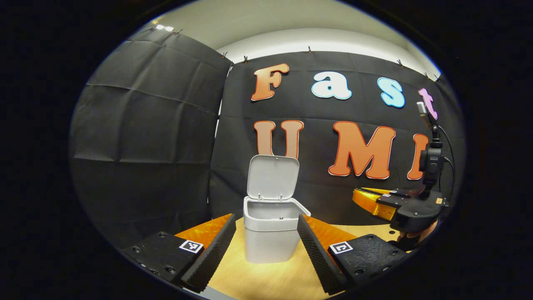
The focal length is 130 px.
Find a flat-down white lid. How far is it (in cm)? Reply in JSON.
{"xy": [272, 171], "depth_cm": 53.7}
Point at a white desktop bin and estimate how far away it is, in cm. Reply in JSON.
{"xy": [272, 209], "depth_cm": 56.3}
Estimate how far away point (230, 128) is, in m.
0.930
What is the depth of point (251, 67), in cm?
94.1
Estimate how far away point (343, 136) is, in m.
0.632
